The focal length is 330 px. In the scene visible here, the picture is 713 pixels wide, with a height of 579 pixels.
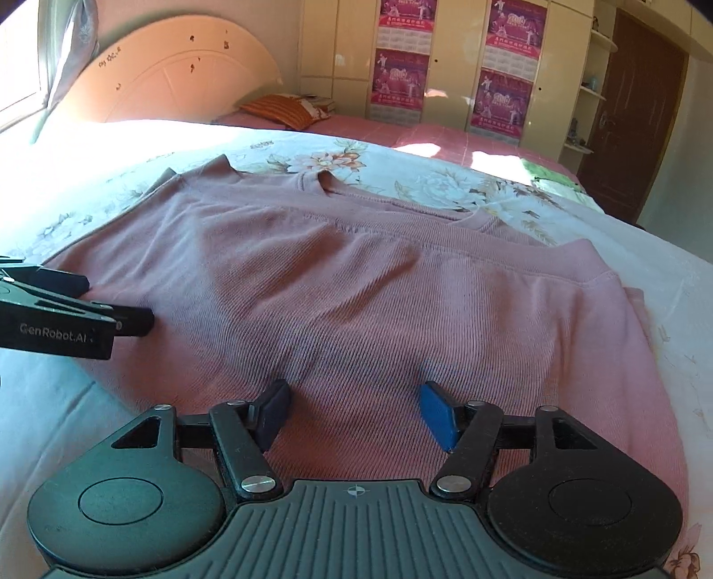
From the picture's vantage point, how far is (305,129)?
156.1 cm

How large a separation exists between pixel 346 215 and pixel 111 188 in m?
0.34

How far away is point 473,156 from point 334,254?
1.32 m

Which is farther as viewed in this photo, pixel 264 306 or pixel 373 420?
pixel 264 306

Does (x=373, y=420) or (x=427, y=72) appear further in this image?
(x=427, y=72)

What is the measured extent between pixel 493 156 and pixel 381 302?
4.807ft

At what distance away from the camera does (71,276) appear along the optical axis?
0.18 metres

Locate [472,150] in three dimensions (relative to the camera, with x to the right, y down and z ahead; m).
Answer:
(0.541, -0.741, 1.380)

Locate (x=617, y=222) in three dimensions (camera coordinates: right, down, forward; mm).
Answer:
(389, -128, 372)

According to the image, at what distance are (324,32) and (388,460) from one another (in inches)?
105.22

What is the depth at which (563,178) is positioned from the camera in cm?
123.3

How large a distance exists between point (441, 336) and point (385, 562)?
148 mm

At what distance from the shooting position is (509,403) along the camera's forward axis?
151 millimetres

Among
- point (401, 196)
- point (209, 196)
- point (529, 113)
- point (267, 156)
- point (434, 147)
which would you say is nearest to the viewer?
point (209, 196)

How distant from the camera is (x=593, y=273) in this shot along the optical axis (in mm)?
240

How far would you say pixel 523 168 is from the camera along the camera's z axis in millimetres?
1250

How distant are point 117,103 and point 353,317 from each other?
1377mm

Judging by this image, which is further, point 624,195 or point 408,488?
point 624,195

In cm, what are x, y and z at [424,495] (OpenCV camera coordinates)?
(1.3, 3.5, 5.4)

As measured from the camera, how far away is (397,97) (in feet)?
6.73

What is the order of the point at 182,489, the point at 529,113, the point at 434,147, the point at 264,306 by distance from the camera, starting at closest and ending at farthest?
the point at 182,489
the point at 264,306
the point at 434,147
the point at 529,113

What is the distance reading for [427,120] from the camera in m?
2.12

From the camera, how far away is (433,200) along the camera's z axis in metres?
0.34
